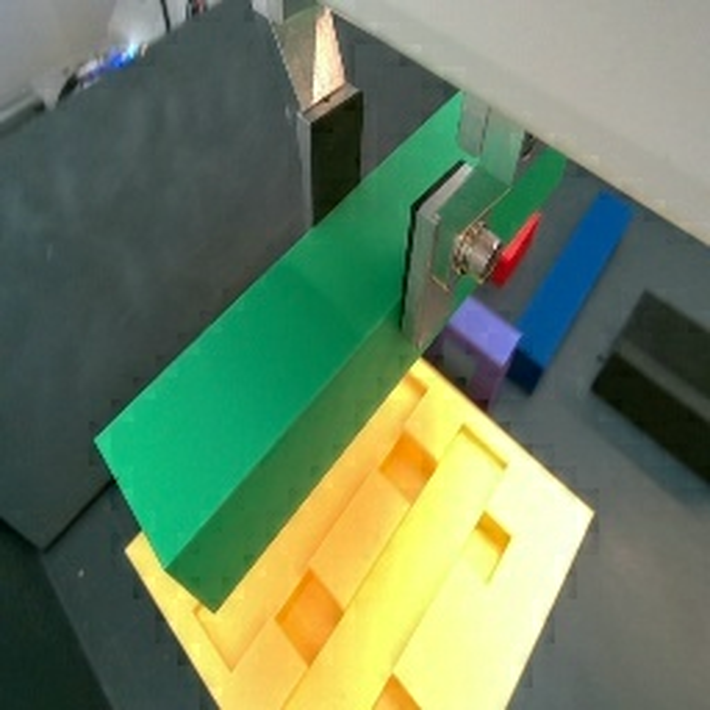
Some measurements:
At what distance from the camera does the surface at x=434, y=520 appear? Answer: ~12.1 inches
Does the camera see the surface at x=59, y=486 from a shorter distance than the surface at x=375, y=558? Answer: no
Estimate, in the real 3D scene, the distance from the surface at x=445, y=544 to the surface at x=214, y=181. Answer: ~12.3 inches
Looking at this photo, is the surface at x=345, y=417 or the surface at x=214, y=181 farther from where the picture was taken? Answer: the surface at x=214, y=181
Which is the more faraway one, the surface at x=445, y=544 or the surface at x=148, y=281? Answer: the surface at x=148, y=281
